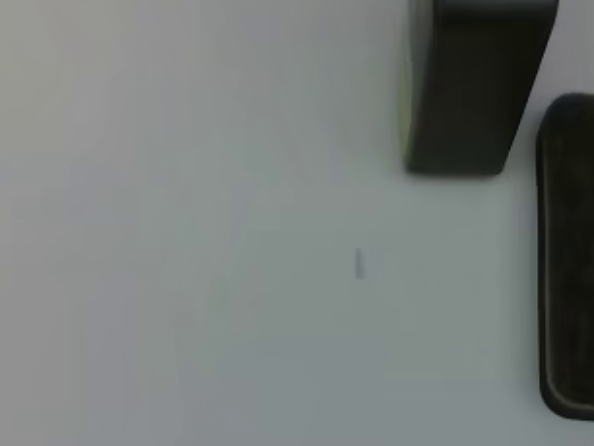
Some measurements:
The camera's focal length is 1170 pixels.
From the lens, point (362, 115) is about 41.0 cm away.
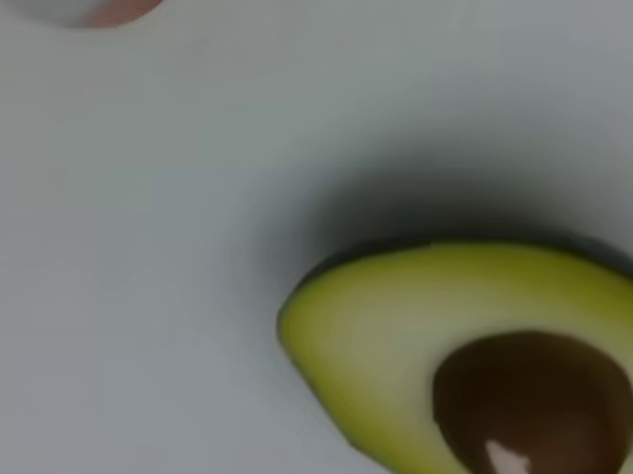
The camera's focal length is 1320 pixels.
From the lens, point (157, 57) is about 26.4 cm away.
